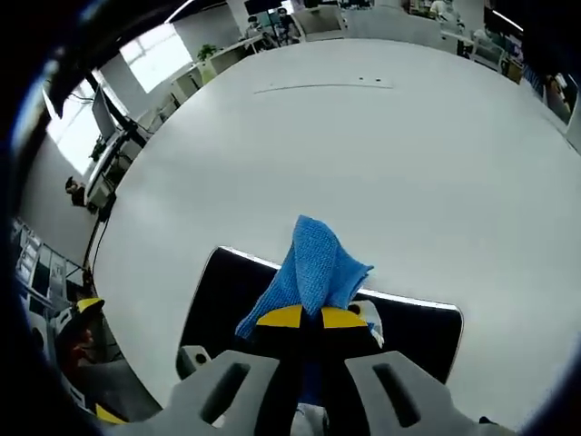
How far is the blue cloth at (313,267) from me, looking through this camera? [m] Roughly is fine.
0.12m

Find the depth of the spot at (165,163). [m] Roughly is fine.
0.33m

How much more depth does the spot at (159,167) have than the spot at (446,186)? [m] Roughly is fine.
0.18m

